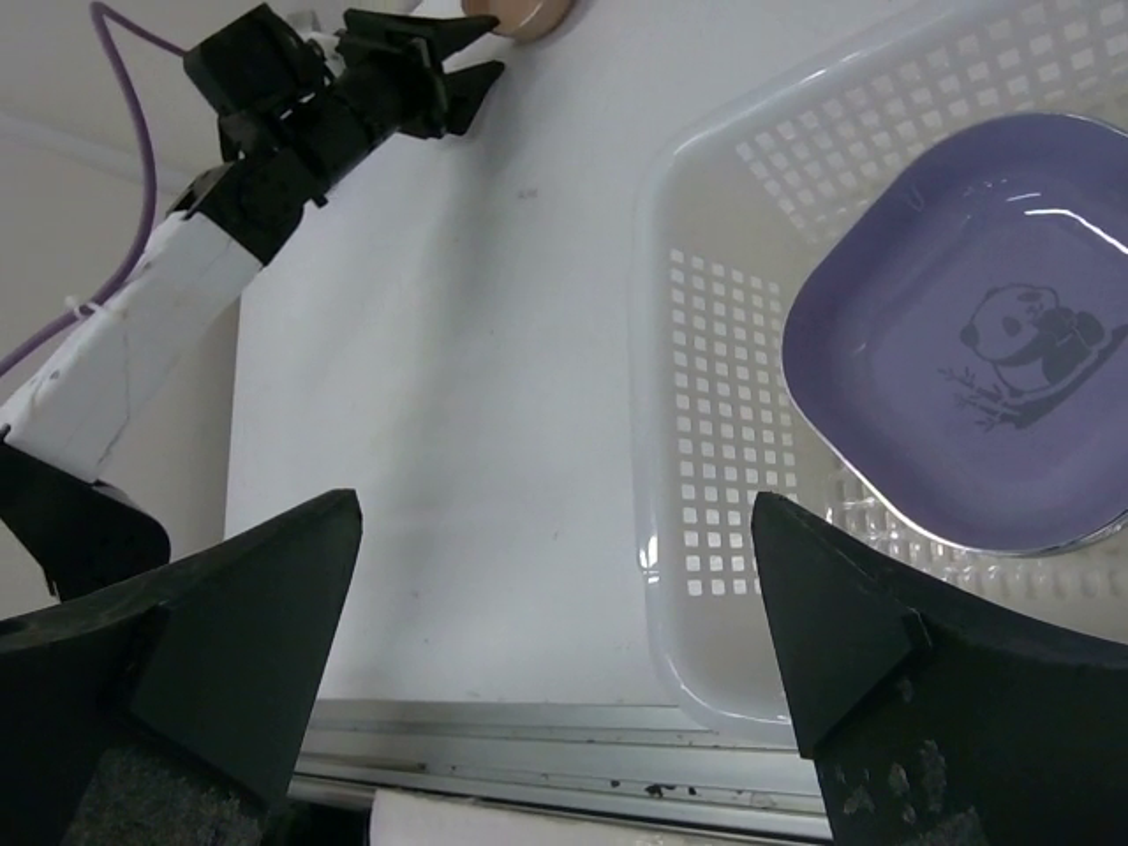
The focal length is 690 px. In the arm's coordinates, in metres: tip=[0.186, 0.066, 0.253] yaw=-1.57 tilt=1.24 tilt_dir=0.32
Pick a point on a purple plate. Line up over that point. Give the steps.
Purple plate: pixel (957, 351)
Spot straight below the gripper: (922, 551)
Error right in the picture ≈ 0.036 m
Error up in the picture ≈ 0.078 m
Picture right, in the arm's axes = (cos(yaw), sin(yaw)) = (cos(-1.57), sin(-1.57)) = (0.001, -1.000)
Picture up, in the arm's axes = (-sin(yaw), cos(yaw)) = (1.000, 0.001)
Move = error right × picture right + error up × picture up = 0.036 × (0.001, -1.000) + 0.078 × (1.000, 0.001) = (0.078, -0.036) m
Goal = tip + move = (0.186, 0.066) + (0.078, -0.036) = (0.264, 0.030) m
Length of the move = √(0.078² + (-0.036)²) = 0.086 m
Already lined up (within 0.02 m)? 0.086 ≥ 0.02, so no
